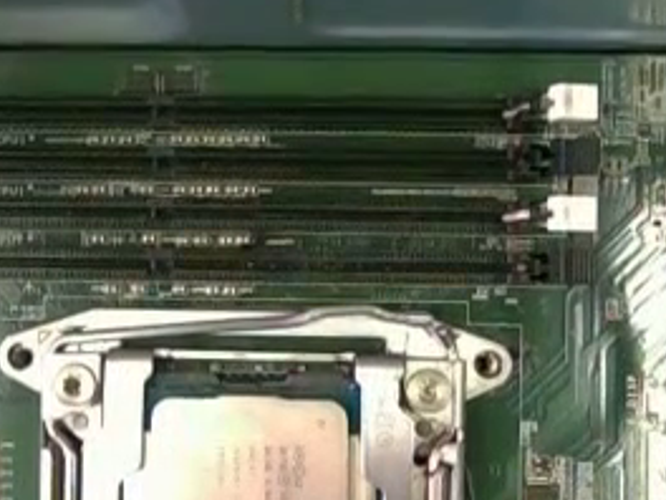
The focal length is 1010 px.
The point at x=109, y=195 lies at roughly 200 millimeters from the camera.
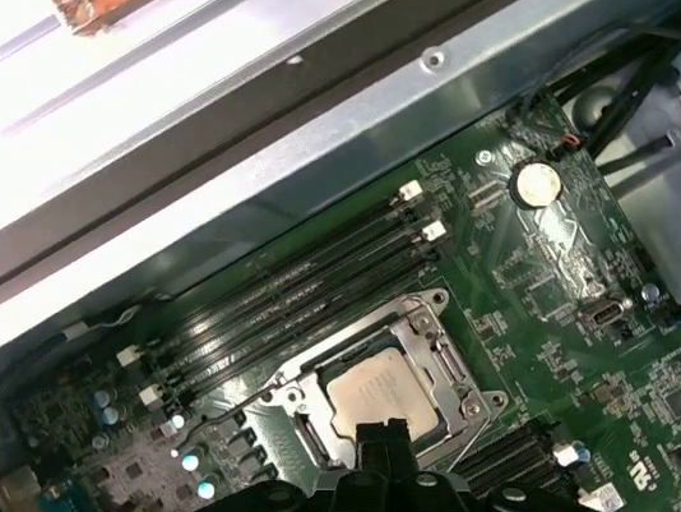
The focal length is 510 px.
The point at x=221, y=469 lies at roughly 244 millimeters from the camera.
